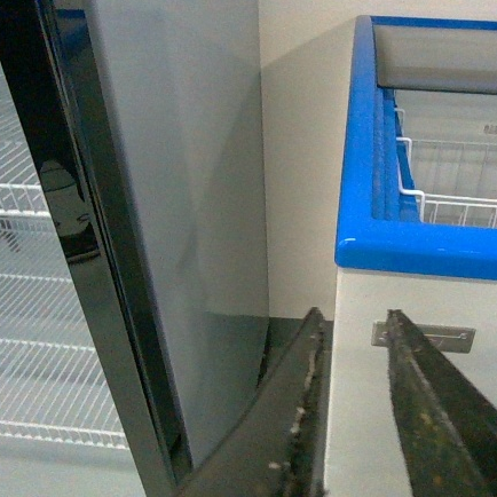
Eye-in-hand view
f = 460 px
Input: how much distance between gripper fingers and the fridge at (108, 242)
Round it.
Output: Close to 26cm.
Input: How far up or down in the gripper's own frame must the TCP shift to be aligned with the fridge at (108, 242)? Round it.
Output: Move 9cm down.
